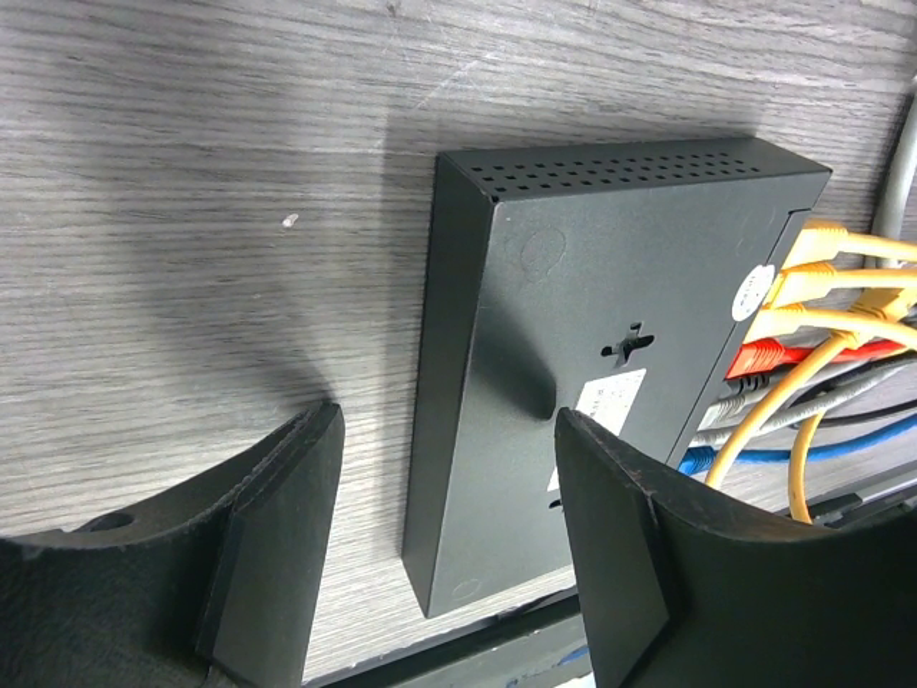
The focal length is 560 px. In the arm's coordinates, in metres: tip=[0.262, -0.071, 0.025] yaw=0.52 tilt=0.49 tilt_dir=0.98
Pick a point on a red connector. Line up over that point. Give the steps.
Red connector: pixel (760, 357)
Where the gripper would land: (447, 416)
Gap right in the picture ≈ 0.117 m
Gap up in the picture ≈ -0.016 m (measured parallel to the ground, though from here the point appears above the landing spot)
Picture right, in the arm's axes = (cos(yaw), sin(yaw)) = (cos(0.52), sin(0.52)) = (0.868, 0.497)
Picture up, in the arm's axes = (-sin(yaw), cos(yaw)) = (-0.497, 0.868)
Move = gap right * picture right + gap up * picture up = 0.117 * (0.868, 0.497) + (-0.016) * (-0.497, 0.868) = (0.110, 0.044) m
New position = tip + move = (0.262, -0.071) + (0.110, 0.044) = (0.372, -0.027) m
Length of the move = sqrt(0.110^2 + 0.044^2) = 0.118 m
Lined up already (within 0.02 m)? 0.118 >= 0.02, so no
